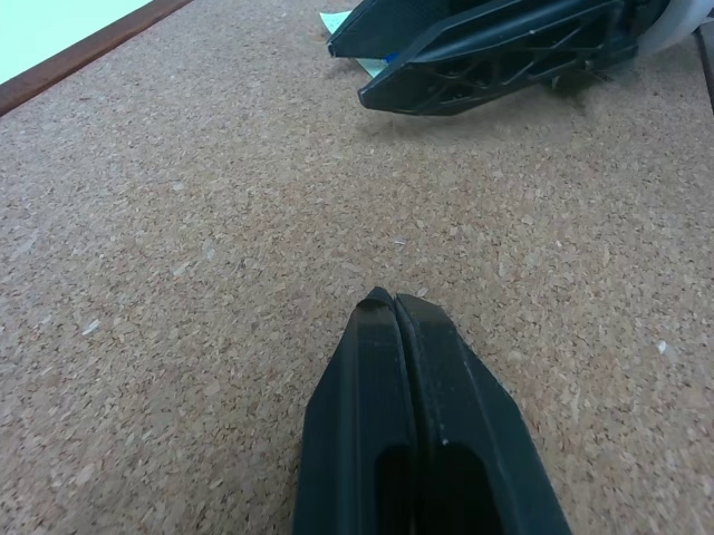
### Depth reading at the spot at pixel (219, 226) (inches)?
5 inches

### The spot at pixel (219, 226) and the spot at pixel (7, 173): distance (inches)?
3 inches

### Check if the spot at pixel (257, 212) is closer to camera than the spot at pixel (652, 283). (Y/N)
N

### Which of these two is further from the camera: the spot at pixel (268, 101), the spot at pixel (106, 469)?
the spot at pixel (268, 101)

### 2 inches — is the spot at pixel (710, 367) closer than that to the camera? (Y/N)
N

### Could you estimate how far the spot at pixel (7, 173) is from the camera (inches)?
6 inches

